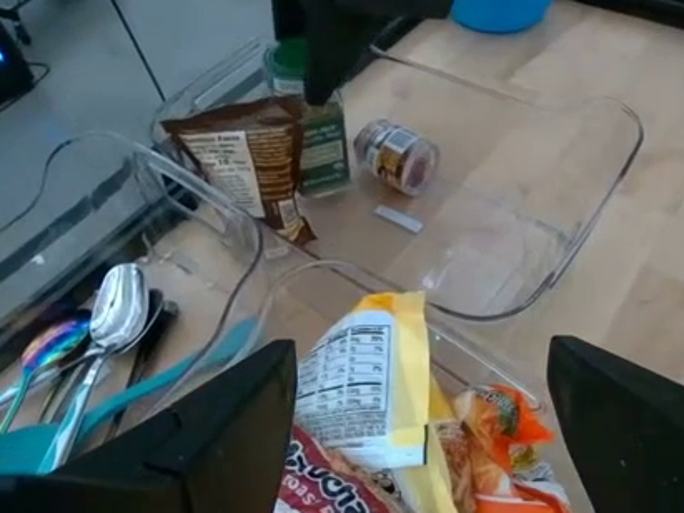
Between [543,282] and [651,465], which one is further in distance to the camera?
[543,282]

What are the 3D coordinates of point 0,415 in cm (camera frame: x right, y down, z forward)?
(-20.7, 9.7, 33.5)

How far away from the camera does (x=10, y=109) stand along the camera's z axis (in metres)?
2.119

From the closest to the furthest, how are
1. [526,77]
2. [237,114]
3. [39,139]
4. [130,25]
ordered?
1. [237,114]
2. [526,77]
3. [39,139]
4. [130,25]

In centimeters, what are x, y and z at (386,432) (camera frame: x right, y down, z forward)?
(1.6, 6.3, 19.2)

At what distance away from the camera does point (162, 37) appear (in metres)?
2.275

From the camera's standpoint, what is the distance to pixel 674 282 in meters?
0.335

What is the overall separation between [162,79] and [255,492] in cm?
224.3

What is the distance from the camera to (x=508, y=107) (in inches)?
18.02

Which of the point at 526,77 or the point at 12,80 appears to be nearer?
the point at 526,77

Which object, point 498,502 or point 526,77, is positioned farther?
point 526,77

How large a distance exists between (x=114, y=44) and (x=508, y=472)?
2527mm

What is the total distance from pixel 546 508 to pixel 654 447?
13.1 cm

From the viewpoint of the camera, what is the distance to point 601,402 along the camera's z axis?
84 mm

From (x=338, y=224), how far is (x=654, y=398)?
334mm

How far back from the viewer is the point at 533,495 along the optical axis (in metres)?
0.187

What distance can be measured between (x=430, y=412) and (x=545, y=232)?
21.9 centimetres

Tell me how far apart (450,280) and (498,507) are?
0.189 metres

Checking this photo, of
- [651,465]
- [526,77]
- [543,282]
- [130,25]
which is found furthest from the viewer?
[130,25]

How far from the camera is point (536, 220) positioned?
38.0 cm

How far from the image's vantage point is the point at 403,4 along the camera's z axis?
0.775ft

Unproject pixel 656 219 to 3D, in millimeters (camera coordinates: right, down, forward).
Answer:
(221, -26, 366)

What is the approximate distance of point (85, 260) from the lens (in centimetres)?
39.0
